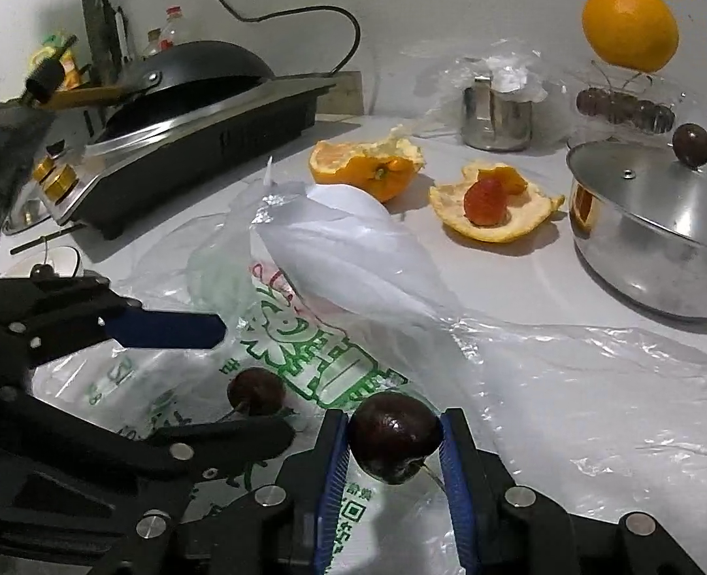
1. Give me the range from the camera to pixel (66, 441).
Maybe 8.6 cm.
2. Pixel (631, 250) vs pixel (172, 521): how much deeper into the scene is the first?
12.1 cm.
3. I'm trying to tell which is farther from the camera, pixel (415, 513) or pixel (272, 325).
I think pixel (272, 325).
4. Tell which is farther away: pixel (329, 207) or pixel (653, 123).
It's pixel (653, 123).
